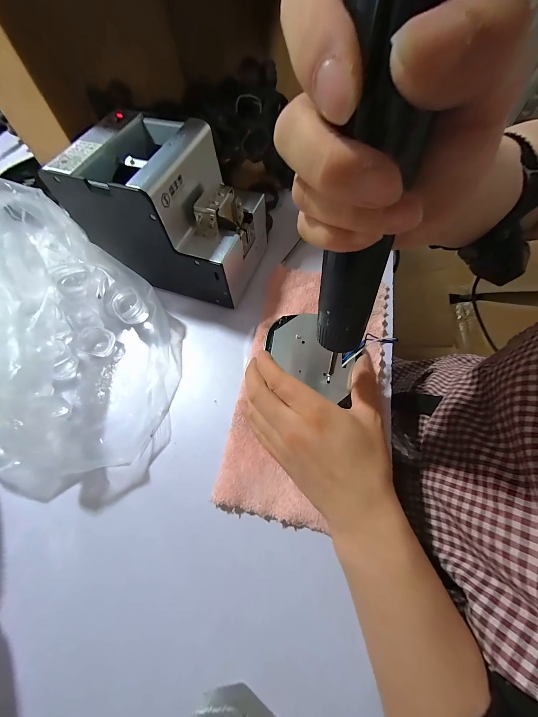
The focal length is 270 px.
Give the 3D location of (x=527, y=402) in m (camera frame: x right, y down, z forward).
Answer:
(0.189, 0.032, 0.194)

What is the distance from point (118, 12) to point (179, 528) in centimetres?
79.3

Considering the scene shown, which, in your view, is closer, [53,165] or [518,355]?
[518,355]

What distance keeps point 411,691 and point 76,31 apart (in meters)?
0.854

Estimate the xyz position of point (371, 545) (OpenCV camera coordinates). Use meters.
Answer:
(0.069, 0.127, 0.180)

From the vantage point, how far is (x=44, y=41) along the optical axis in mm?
418

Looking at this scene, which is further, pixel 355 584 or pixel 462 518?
pixel 462 518

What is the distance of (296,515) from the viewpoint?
0.761ft

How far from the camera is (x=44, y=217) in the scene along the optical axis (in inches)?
11.12

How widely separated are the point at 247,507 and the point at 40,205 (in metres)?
0.369

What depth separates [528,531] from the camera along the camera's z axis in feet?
0.554

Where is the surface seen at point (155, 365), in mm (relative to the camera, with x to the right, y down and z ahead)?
(-134, 8, 312)

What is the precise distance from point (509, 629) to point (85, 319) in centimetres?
47.6

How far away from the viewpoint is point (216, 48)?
0.520 meters

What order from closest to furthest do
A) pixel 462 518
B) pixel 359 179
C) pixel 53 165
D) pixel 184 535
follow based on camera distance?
pixel 359 179
pixel 462 518
pixel 53 165
pixel 184 535

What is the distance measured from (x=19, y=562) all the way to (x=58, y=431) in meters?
0.129

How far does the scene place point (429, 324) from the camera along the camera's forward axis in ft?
2.225

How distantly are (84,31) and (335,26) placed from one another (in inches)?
24.80

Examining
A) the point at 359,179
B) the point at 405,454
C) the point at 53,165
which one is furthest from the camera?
the point at 405,454

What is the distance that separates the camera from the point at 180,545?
0.385m

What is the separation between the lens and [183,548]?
0.384 metres

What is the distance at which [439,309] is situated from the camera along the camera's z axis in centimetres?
67.2
